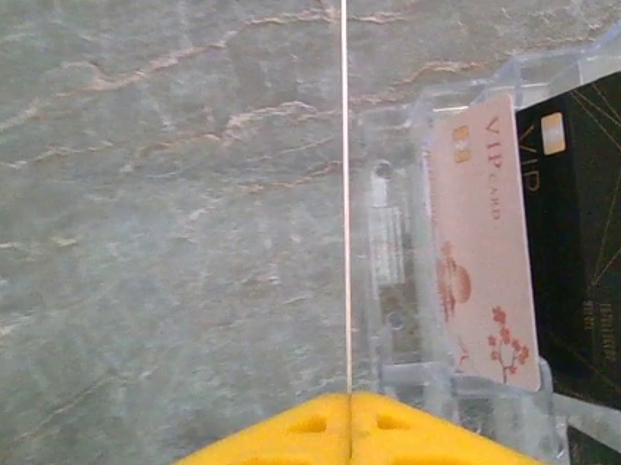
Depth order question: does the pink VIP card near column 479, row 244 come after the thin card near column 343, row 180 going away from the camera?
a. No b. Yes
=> a. No
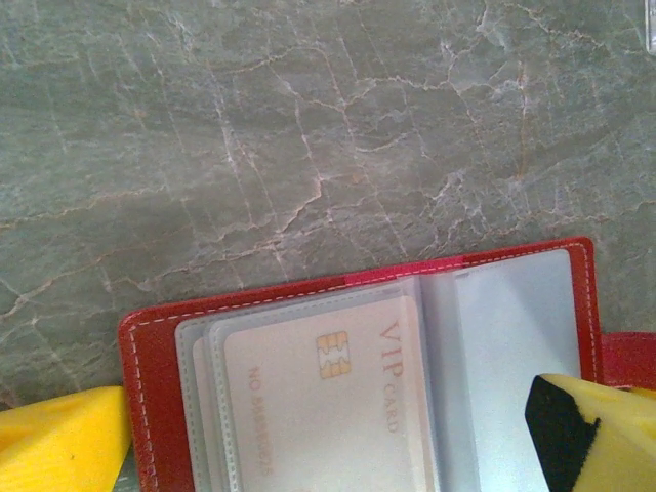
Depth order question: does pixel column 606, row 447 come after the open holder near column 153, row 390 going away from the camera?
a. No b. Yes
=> a. No
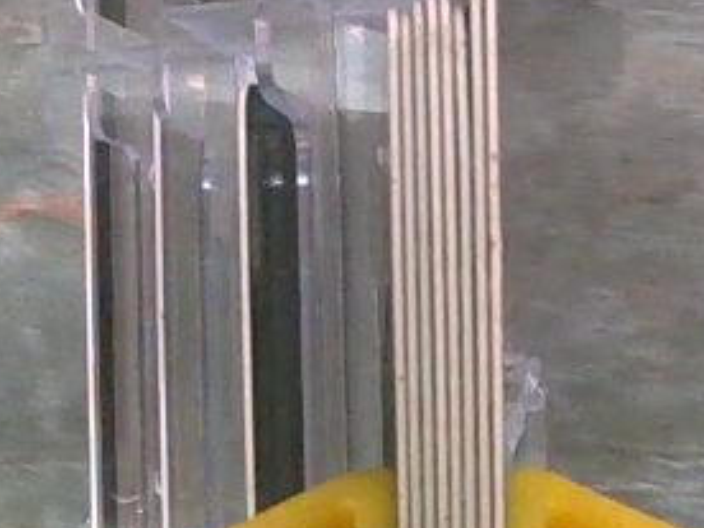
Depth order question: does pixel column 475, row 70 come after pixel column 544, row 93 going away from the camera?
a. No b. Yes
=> a. No
